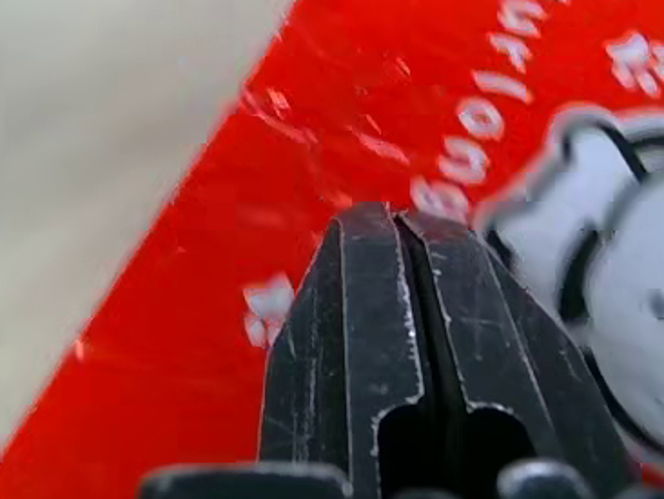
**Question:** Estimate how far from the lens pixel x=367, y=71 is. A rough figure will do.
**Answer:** 0.14 m from the camera.

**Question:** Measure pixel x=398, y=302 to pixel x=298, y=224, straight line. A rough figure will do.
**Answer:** Around 0.05 m.

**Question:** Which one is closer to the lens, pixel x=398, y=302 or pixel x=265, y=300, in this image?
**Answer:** Pixel x=398, y=302 is nearer.

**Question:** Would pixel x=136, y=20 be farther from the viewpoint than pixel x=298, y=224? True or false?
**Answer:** True

